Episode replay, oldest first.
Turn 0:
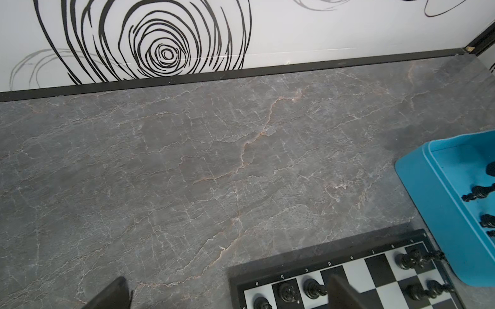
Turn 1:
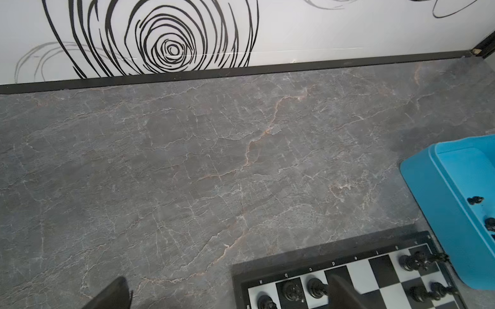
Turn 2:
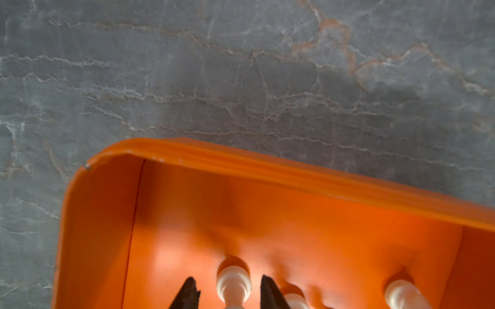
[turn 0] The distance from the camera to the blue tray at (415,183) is 34.2 cm.
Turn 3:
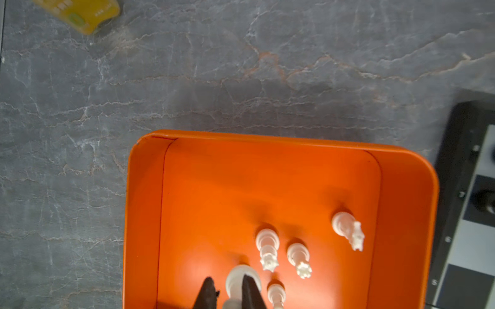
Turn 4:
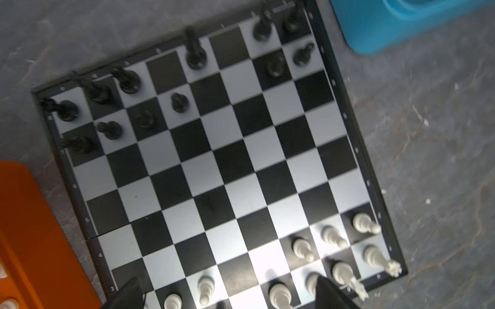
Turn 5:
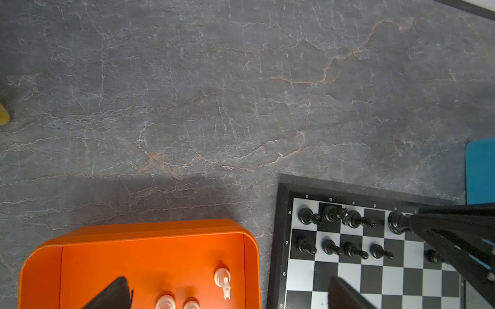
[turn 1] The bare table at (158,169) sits 28.9 cm from the camera.
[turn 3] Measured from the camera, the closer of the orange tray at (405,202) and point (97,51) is the orange tray at (405,202).
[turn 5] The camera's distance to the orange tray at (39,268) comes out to 15.3 cm.
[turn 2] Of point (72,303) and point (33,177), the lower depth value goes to point (72,303).
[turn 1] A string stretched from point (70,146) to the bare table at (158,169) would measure 12.7 cm.
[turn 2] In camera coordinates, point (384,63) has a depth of 12.0 cm.
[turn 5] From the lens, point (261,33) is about 28.2 cm away.
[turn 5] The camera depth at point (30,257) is 13.8 cm.
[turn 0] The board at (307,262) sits 27.0 cm from the camera.
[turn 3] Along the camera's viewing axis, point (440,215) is 16.8 cm out.
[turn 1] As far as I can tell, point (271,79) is 40.7 cm from the camera.
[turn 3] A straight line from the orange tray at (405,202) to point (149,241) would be 18.9 cm long.
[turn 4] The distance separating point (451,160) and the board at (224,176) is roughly 24.1 cm.
